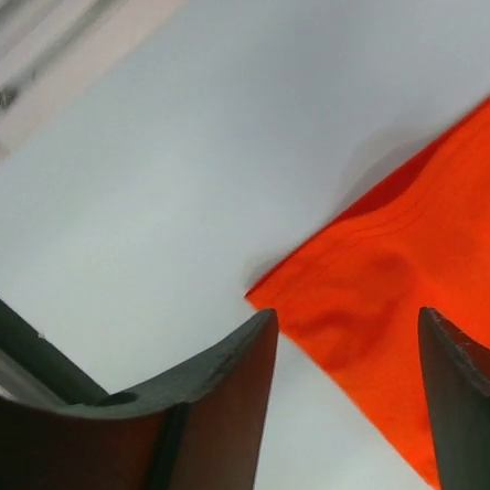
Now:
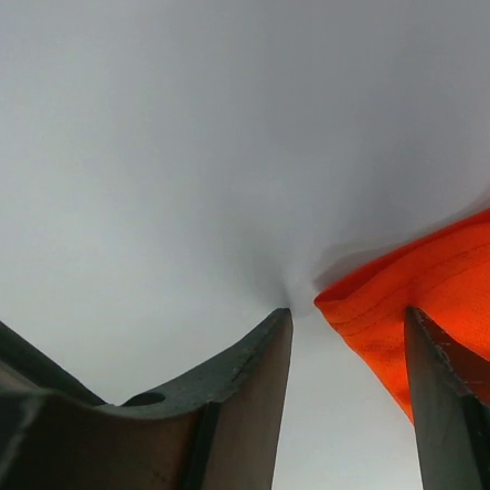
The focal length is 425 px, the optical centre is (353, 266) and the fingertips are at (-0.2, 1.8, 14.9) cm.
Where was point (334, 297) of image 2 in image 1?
[257, 292]
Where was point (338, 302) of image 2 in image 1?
[260, 296]
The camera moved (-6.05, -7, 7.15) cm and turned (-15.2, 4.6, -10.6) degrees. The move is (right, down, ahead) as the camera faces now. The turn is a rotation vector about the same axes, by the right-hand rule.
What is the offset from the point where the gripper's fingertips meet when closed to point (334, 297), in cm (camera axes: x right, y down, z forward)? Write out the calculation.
Match in image 1: (257, 292)
Lens distortion: small
With the camera's turn undone = (257, 292) rotated by (15.2, -4.6, 10.6) degrees = (225, 155)
Shift in y = 155 - 297 = -142 px
Pixels from centre = 155 - 266 = -111 px
Depth = (focal length · move down - pixels from centre · move ahead) / shift = (425 · (-7) - (-111) · 7.15) / (-142) = (-2975 - (-793.65)) / (-142) = -2181.35 / (-142) = 15.4 cm
Right of the camera = (x - centre x) · depth / focal length = (334 - 353) · 15.4 / 425 = -0.7 cm
Down from the camera = (y - centre y) · depth / focal length = (297 - 266) · 15.4 / 425 = 1.1 cm
From the fingertips = (right, down, depth) - fingertips = (-0.7, 1.1, 15.4) - (-0.2, 1.8, 14.9) = (-0.5, -0.7, 0.5) cm
Between the fingers? maybe
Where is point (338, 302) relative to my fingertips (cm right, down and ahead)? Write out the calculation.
Match in image 1: (260, 296)
Lens distortion: small
With the camera's turn undone = (260, 296) rotated by (15.2, -4.6, 10.6) degrees = (228, 160)
Shift in y = 160 - 302 = -142 px
Pixels from centre = 160 - 266 = -106 px
Depth = (focal length · move down - pixels from centre · move ahead) / shift = (425 · (-7) - (-106) · 7.15) / (-142) = (-2975 - (-757.9)) / (-142) = -2217.1 / (-142) = 15.6 cm
Right of the camera = (x - centre x) · depth / focal length = (338 - 353) · 15.6 / 425 = -0.6 cm
Down from the camera = (y - centre y) · depth / focal length = (302 - 266) · 15.6 / 425 = 1.3 cm
From the fingertips = (right, down, depth) - fingertips = (-0.6, 1.3, 15.6) - (-0.2, 1.8, 14.9) = (-0.4, -0.5, 0.7) cm
Between the fingers? maybe
